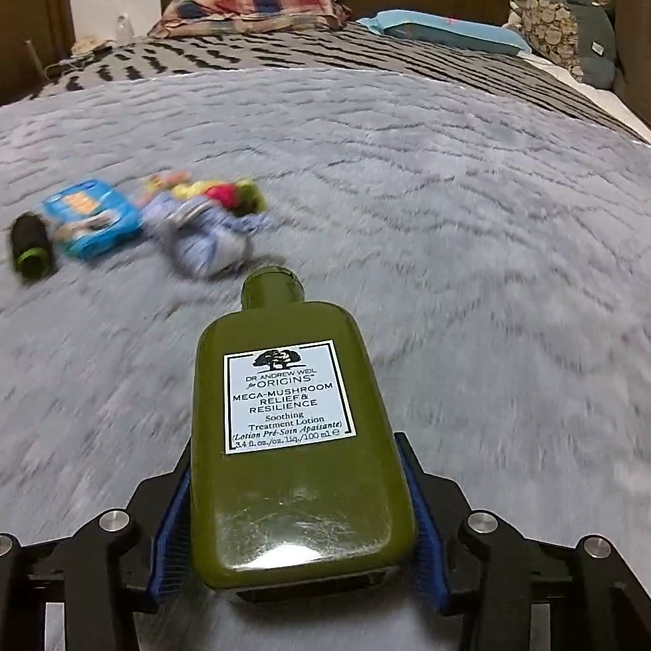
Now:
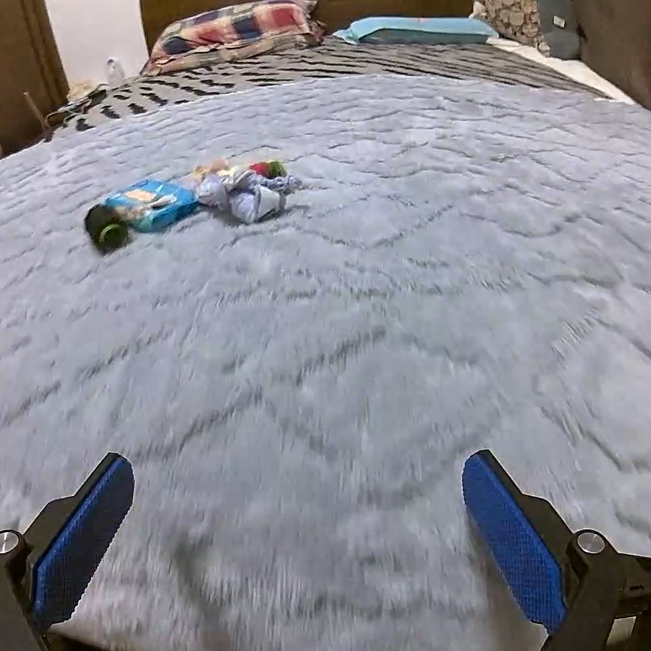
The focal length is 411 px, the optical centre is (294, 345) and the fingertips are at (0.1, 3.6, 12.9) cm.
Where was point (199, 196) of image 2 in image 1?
[143, 223]
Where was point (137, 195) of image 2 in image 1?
[78, 201]
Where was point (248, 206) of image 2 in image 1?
[198, 257]
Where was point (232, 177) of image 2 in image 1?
[185, 207]
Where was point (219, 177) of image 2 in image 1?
[172, 200]
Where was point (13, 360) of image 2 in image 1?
out of view
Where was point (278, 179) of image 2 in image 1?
[247, 219]
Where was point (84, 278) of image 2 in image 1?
out of view
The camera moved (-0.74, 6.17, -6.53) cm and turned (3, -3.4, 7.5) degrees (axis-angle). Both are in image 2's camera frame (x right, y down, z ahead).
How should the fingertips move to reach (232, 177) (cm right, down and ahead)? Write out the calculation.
Same point in image 1: (185, 207)
Lens distortion: too large to triangulate
Estimated depth ~ 24.1 cm
Right of the camera ~ -3.9 cm
Down from the camera ~ -10.6 cm
From the fingertips = (right, down, depth) - fingertips = (-3.9, -10.6, 24.1) - (0.1, 3.6, 12.9) = (-4.0, -14.2, 11.2) cm
Between the fingers? no
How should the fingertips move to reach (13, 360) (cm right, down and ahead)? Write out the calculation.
Same point in image 1: out of view, so can't triangulate
Estimated depth ~ 19.9 cm
Right of the camera ~ -16.4 cm
Down from the camera ~ 0.9 cm
From the fingertips = (right, down, depth) - fingertips = (-16.4, 0.9, 19.9) - (0.1, 3.6, 12.9) = (-16.5, -2.7, 7.0) cm
Between the fingers? no
